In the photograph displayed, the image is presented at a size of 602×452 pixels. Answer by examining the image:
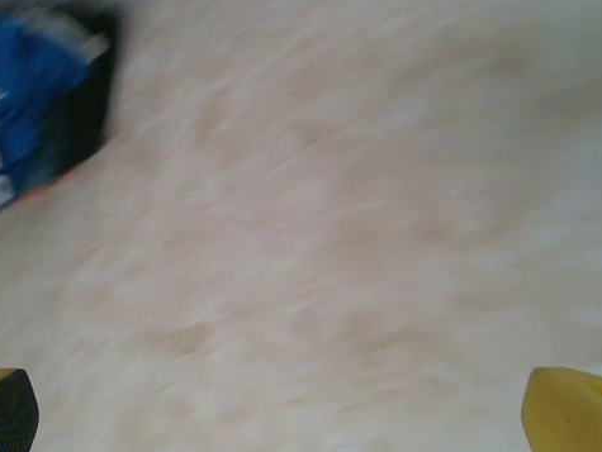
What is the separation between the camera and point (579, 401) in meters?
0.08

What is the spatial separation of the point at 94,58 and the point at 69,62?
0.06m

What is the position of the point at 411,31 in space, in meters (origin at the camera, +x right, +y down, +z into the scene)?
(0.089, -0.158, 0.399)

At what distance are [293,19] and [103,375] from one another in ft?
1.25

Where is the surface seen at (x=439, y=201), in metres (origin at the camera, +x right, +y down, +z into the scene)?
(0.093, -0.016, 0.340)

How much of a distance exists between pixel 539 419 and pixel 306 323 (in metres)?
0.27

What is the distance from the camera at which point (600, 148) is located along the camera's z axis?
0.30 meters

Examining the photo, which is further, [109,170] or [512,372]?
[109,170]

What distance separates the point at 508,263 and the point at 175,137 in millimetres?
349

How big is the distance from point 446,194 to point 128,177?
1.137 feet

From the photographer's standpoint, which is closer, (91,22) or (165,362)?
(165,362)

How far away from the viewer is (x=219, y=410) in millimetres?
376

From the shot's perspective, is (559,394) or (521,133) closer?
(559,394)

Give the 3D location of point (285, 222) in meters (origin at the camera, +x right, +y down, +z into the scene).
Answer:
(-0.013, -0.003, 0.402)

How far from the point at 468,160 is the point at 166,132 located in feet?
1.06

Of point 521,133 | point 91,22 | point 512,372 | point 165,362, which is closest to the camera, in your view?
point 512,372

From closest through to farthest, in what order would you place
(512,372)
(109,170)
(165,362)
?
(512,372), (165,362), (109,170)

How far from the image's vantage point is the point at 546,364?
10.95 inches

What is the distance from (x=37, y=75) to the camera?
21.04 inches

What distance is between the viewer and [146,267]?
47.0cm

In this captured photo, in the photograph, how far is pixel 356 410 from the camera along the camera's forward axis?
0.32 m

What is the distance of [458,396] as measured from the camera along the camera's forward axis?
11.64 inches

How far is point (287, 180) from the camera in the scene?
0.42 meters
